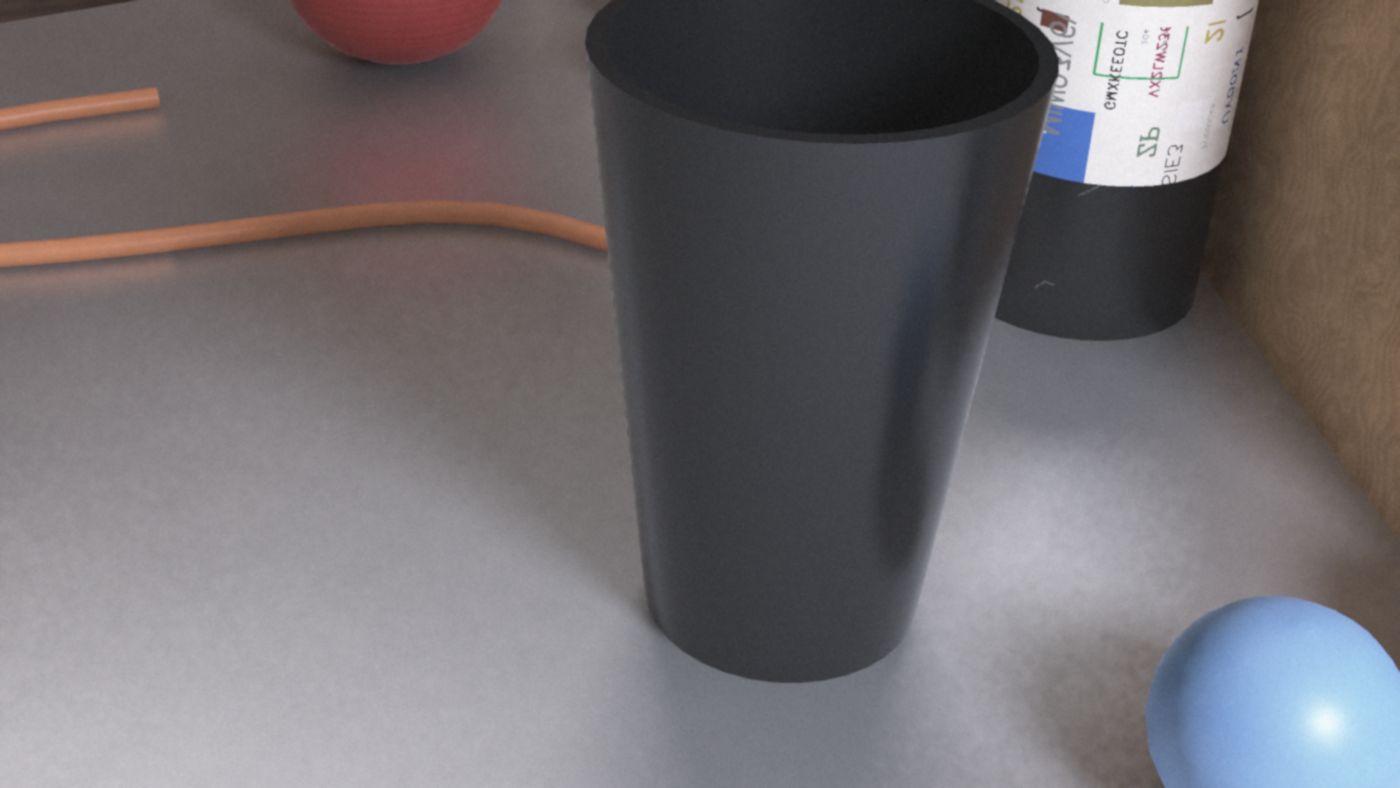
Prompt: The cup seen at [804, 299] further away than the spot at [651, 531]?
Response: Nope

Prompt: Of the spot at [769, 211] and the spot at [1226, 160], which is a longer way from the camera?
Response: The spot at [1226, 160] is further away.

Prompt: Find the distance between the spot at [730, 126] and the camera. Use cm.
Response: Roughly 24.4 centimetres from the viewpoint.

